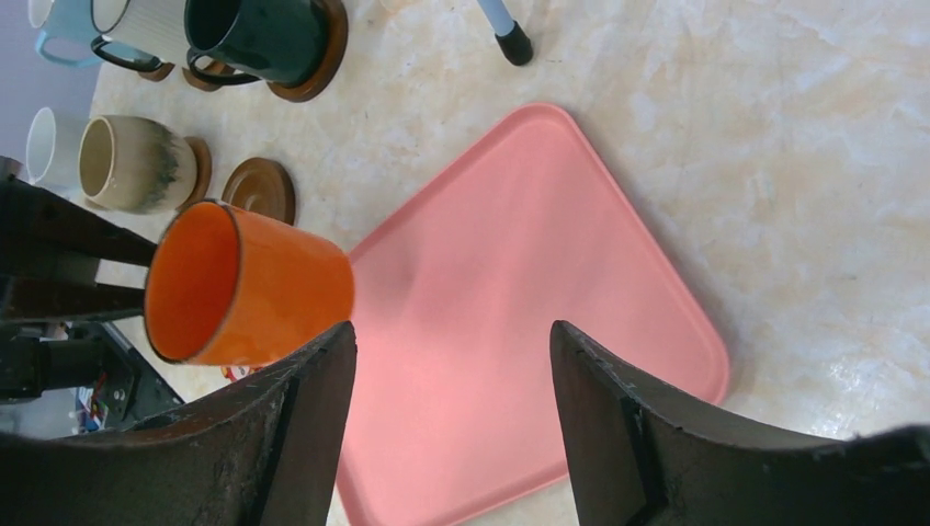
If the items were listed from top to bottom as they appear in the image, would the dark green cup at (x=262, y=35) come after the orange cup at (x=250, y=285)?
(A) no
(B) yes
A
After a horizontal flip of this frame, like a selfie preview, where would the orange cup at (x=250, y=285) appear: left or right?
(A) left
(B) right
B
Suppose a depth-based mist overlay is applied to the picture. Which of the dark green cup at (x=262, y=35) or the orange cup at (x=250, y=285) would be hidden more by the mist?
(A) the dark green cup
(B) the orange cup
A
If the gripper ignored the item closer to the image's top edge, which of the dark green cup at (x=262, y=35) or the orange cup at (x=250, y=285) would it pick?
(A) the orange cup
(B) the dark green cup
A
